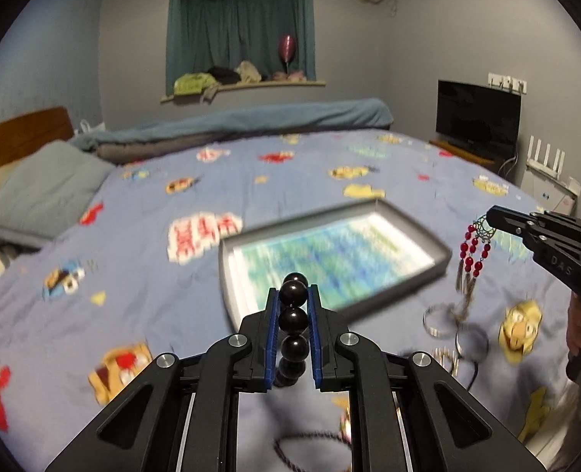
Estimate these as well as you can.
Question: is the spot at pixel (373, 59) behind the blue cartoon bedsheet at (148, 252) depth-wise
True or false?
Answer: true

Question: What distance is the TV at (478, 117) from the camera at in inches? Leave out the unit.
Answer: 41.4

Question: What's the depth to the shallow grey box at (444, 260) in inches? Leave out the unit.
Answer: 10.6

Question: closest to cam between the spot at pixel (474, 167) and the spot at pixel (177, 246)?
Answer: spot at pixel (177, 246)

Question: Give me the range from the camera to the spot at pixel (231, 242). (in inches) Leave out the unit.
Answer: 14.5

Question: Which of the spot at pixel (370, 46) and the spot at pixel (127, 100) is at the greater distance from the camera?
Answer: spot at pixel (370, 46)

